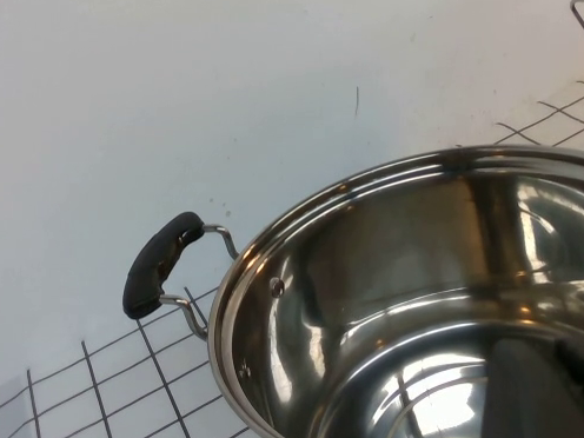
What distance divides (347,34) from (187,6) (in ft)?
0.478

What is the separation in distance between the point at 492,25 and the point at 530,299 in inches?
12.60

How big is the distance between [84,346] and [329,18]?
1.148 ft

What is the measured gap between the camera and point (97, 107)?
541 mm

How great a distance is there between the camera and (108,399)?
1.795 ft

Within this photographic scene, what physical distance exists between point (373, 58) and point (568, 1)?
21.6 cm

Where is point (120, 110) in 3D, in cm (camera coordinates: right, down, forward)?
(-13.3, -8.5, 54.9)

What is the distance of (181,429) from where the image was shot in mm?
500

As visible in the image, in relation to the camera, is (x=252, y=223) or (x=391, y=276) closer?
(x=391, y=276)

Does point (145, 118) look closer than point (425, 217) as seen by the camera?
No

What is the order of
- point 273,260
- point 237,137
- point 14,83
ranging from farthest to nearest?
point 237,137, point 14,83, point 273,260

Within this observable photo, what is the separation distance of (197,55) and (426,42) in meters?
0.218

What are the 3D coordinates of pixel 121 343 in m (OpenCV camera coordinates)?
(-0.145, 0.106, 0.603)

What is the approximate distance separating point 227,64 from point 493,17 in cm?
26.3

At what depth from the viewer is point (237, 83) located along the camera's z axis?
0.584 m

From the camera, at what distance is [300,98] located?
0.616 meters

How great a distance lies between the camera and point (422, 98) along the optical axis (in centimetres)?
67.2

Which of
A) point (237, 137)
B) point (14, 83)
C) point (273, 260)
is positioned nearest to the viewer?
point (273, 260)

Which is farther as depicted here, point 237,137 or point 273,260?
point 237,137

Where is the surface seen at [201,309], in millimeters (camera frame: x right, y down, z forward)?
(-78, 78, 612)

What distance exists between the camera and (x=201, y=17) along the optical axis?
548mm

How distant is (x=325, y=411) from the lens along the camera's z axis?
1.478 feet

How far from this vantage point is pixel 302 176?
25.51 inches
